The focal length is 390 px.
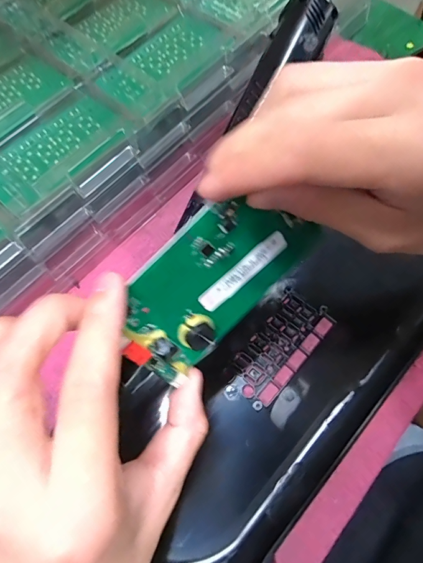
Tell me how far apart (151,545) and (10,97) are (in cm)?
32.0

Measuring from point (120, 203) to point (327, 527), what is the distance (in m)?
0.26

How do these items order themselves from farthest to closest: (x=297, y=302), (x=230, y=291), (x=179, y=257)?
(x=297, y=302)
(x=230, y=291)
(x=179, y=257)

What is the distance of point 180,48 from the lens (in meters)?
0.32

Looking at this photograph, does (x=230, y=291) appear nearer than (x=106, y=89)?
Yes

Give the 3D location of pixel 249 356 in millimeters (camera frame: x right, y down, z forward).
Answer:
(26, 52, 269)

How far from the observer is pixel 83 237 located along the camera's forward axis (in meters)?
0.29

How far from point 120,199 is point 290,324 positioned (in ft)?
0.52

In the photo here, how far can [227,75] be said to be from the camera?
29.6 centimetres

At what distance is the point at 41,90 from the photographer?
0.30m

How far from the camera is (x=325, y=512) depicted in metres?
0.24

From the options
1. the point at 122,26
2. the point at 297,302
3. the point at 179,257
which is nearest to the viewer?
the point at 179,257

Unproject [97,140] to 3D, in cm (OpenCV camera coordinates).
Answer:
(-8.4, -10.5, 28.5)

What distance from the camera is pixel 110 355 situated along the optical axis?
0.14m

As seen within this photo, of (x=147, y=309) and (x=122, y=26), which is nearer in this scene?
(x=147, y=309)

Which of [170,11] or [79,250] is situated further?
[170,11]

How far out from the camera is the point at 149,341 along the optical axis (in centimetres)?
17.3

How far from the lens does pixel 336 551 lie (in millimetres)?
360

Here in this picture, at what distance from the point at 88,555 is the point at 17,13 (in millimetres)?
416

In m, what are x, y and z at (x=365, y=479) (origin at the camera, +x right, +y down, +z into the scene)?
(0.097, 0.125, 0.244)

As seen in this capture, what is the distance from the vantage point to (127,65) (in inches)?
12.18

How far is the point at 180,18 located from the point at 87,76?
0.10 metres

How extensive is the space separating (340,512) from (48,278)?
0.808 ft
